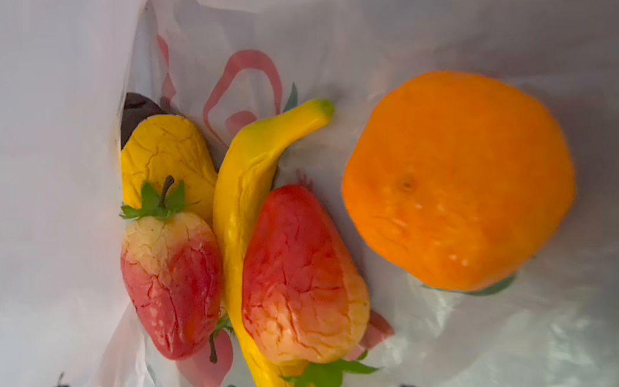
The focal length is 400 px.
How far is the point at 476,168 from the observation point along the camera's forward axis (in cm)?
10.8

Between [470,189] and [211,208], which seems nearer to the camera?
[470,189]

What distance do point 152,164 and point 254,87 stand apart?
7.0 centimetres

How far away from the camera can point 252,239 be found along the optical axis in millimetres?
187

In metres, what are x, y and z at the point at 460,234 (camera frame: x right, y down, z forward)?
(0.037, 0.010, 0.113)

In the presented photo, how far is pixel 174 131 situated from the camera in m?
0.227

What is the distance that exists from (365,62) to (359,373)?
126mm

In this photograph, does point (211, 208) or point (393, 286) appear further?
point (211, 208)

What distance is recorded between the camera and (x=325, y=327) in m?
0.160

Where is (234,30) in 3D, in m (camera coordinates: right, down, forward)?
(-0.042, -0.084, 0.213)

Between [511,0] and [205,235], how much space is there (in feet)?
0.493

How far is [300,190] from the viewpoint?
18.7 cm

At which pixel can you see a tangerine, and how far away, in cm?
(456,180), 11.0 cm

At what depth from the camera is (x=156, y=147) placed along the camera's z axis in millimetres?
217

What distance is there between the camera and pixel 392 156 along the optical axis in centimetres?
11.8

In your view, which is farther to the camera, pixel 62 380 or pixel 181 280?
pixel 62 380

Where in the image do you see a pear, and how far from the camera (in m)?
(164,155), 0.216 m

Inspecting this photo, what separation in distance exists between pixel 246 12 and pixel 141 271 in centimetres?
13.4

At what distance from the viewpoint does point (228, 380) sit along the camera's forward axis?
0.251m

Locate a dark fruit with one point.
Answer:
(139, 106)
